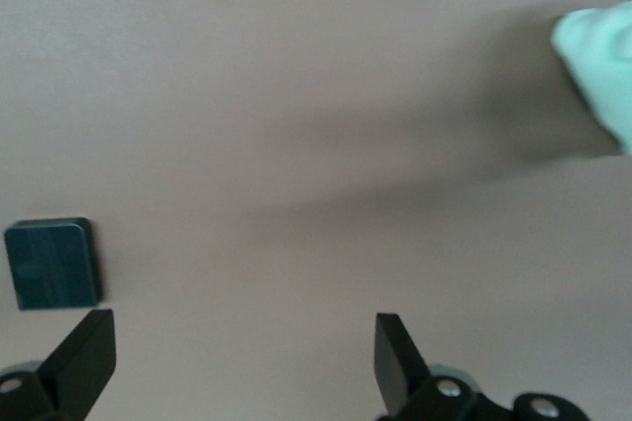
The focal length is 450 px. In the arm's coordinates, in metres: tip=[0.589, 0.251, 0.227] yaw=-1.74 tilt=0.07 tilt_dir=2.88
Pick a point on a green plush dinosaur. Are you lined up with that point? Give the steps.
Green plush dinosaur: at (598, 43)
Going straight down, the gripper lands at: (265, 180)
Offset right in the picture ≈ 0.240 m
Offset up in the picture ≈ 0.111 m
Picture right, in the arm's axes = (cos(yaw), sin(yaw)) = (cos(-1.74), sin(-1.74)) = (-0.168, -0.986)
Picture up, in the arm's axes = (-sin(yaw), cos(yaw)) = (0.986, -0.168)
Move = offset right * picture right + offset up * picture up = 0.240 * (-0.168, -0.986) + 0.111 * (0.986, -0.168) = (0.069, -0.255) m
Target = tip + move = (0.589, 0.251) + (0.069, -0.255) = (0.658, -0.004) m
Length of the move = sqrt(0.069^2 + (-0.255)^2) = 0.264 m
Lined up (within 0.02 m)? 0.264 >= 0.02, so no
